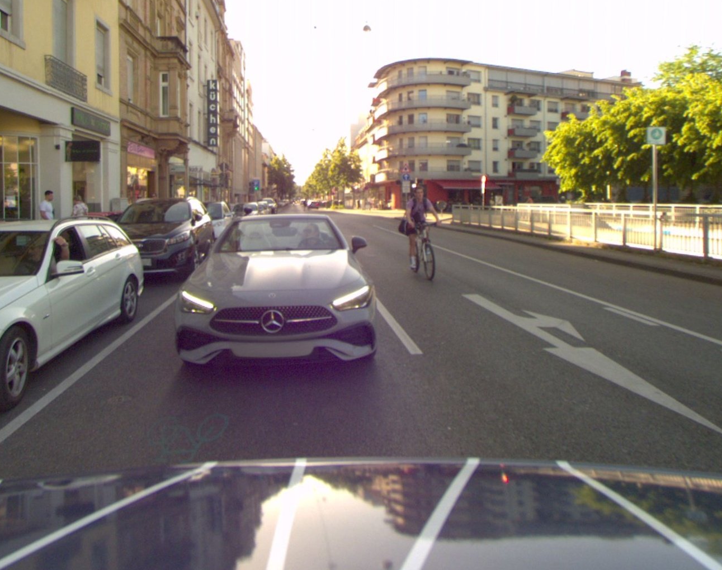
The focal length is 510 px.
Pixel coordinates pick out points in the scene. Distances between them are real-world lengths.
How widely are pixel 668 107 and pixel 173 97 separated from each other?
24987 millimetres

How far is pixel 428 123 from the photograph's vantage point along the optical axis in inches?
2319

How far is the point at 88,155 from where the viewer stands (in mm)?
13372

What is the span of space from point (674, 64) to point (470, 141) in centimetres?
2227

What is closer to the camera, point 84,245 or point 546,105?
point 84,245

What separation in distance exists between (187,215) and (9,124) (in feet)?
20.5

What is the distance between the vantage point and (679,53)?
42.7 metres

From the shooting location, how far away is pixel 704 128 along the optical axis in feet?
83.4

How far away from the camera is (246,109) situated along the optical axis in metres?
63.8

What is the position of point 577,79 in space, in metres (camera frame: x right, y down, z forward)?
(29.71, -28.80, 71.23)

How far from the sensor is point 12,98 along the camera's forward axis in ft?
34.3

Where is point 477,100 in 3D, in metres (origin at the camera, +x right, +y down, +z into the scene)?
(14.18, -23.23, 63.08)

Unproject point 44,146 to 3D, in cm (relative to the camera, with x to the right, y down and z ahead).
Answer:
(-888, -381, 1284)

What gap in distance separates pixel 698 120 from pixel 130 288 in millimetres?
29548

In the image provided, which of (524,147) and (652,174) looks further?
(524,147)

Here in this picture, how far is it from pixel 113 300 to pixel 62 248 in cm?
94

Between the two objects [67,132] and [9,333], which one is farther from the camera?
[67,132]

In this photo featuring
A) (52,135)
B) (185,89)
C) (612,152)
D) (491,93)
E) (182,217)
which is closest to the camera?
(182,217)

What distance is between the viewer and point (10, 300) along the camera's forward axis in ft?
13.4

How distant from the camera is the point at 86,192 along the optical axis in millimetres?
20010

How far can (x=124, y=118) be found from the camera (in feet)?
58.2

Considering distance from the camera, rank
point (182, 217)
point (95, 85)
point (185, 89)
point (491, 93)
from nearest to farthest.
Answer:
point (182, 217) < point (95, 85) < point (185, 89) < point (491, 93)

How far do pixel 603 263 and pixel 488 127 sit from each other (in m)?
54.9
